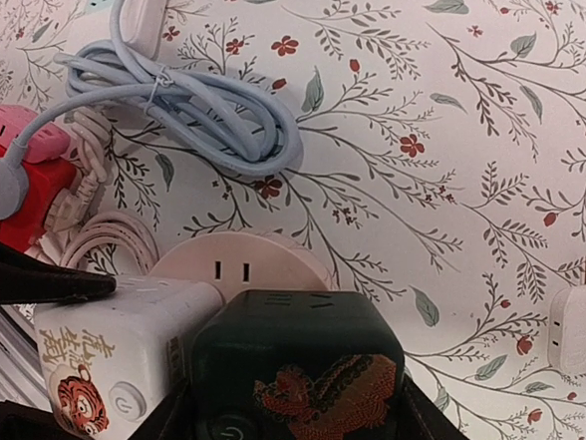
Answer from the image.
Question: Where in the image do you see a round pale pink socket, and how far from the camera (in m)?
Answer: column 269, row 266, 0.142 m

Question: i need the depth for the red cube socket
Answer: roughly 0.167 m

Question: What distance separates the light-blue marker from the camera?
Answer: not in frame

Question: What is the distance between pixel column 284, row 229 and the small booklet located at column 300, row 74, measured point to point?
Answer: not in frame

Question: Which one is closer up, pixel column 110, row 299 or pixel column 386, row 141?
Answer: pixel column 110, row 299

